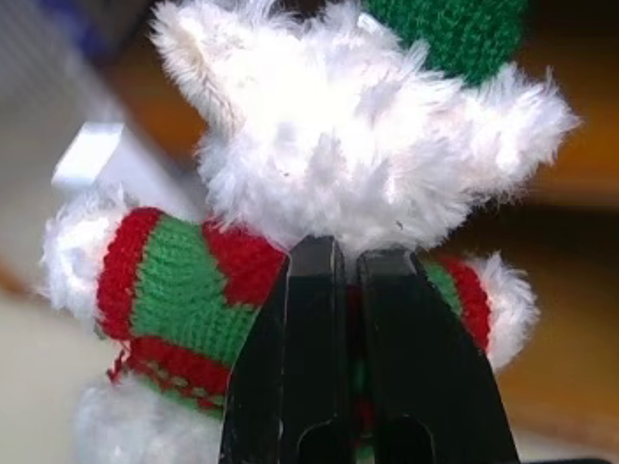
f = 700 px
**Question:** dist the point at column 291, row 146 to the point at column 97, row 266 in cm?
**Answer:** Roughly 4.4 cm

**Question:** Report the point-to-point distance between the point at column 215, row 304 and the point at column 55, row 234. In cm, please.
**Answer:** Roughly 3.7 cm

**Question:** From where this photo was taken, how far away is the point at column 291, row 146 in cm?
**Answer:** Roughly 11.5 cm

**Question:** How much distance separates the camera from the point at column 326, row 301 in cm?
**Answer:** Roughly 9.5 cm

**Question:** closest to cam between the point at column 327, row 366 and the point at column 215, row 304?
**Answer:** The point at column 327, row 366

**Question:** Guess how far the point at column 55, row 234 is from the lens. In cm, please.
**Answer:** Roughly 13.3 cm

